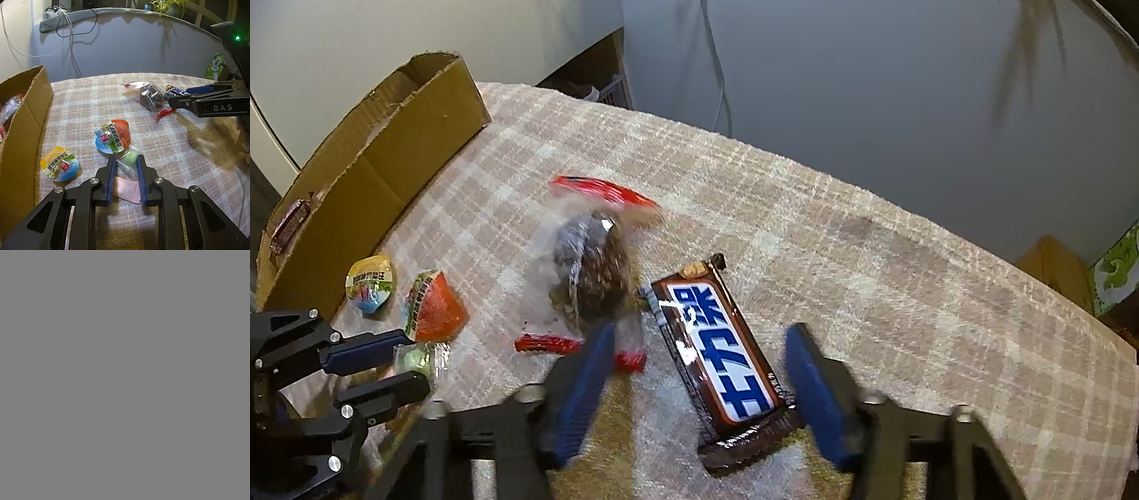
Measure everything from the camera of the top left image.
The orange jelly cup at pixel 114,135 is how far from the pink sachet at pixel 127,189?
0.059 m
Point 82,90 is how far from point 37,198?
0.191 m
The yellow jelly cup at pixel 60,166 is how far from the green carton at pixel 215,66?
0.989 m
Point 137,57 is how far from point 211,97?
0.603 m
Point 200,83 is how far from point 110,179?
0.326 m
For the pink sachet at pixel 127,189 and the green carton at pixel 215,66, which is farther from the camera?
The green carton
